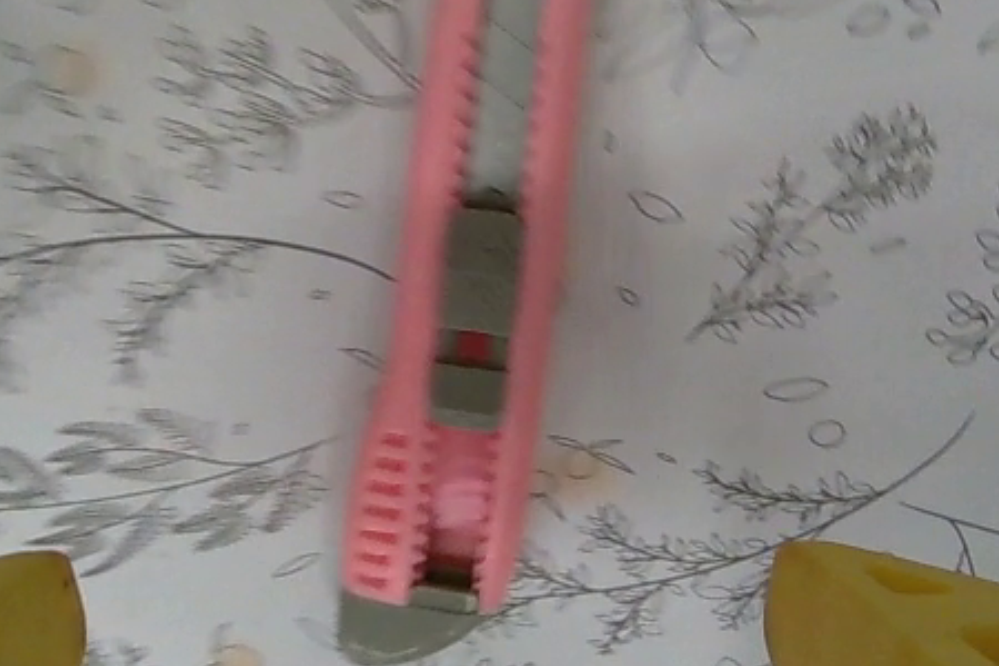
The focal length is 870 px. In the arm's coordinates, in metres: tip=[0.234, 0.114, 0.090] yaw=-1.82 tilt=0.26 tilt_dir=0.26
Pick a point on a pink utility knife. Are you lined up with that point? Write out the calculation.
Pink utility knife: pixel (476, 243)
Where the gripper would land: (466, 383)
Gap right in the image ≈ 0.002 m
Gap up in the image ≈ 0.026 m
Image right, in the arm's axes = (cos(yaw), sin(yaw)) = (cos(-1.82), sin(-1.82)) = (-0.247, -0.969)
Image up, in the arm's axes = (-sin(yaw), cos(yaw)) = (0.969, -0.247)
Move = gap right × image right + gap up × image up = 0.002 × (-0.247, -0.969) + 0.026 × (0.969, -0.247) = (0.025, -0.008) m
Goal = tip + move = (0.234, 0.114) + (0.025, -0.008) = (0.259, 0.106) m
Distance to move = √(0.025² + (-0.008)²) = 0.026 m
Lined up (within 0.02 m)? 0.026 ≥ 0.02, so no
